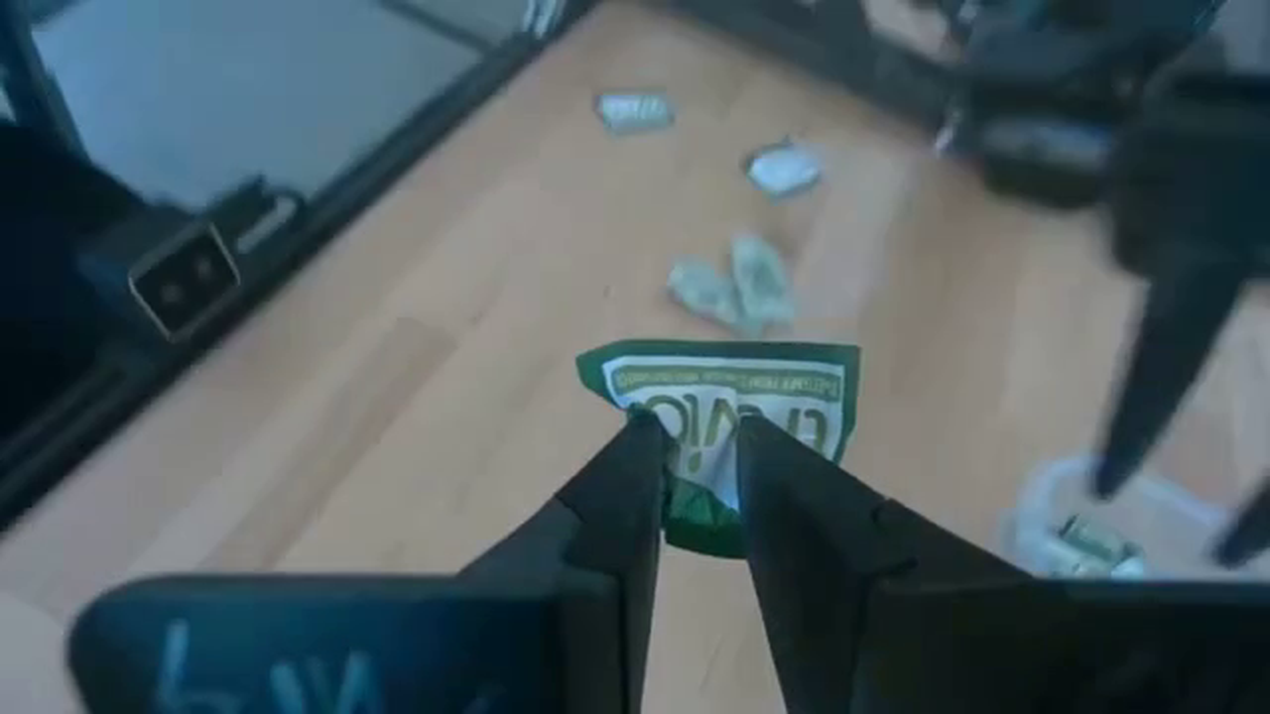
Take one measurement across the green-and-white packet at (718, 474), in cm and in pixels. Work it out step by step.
Physical size ≈ 3.4 cm
Edges: (718, 344), (718, 556)
Size in the image = 556 − 344 = 212 px
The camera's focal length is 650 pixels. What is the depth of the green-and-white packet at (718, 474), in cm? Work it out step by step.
Depth = focal length × physical size / size in the image = 650 × 3.4 / 212 = 10.4 cm
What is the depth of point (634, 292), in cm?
36.9
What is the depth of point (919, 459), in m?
0.345
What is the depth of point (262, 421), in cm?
28.9
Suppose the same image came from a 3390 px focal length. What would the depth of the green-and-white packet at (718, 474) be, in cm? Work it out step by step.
Depth = focal length × physical size / size in the image = 3390 × 3.4 / 212 = 54.4 cm
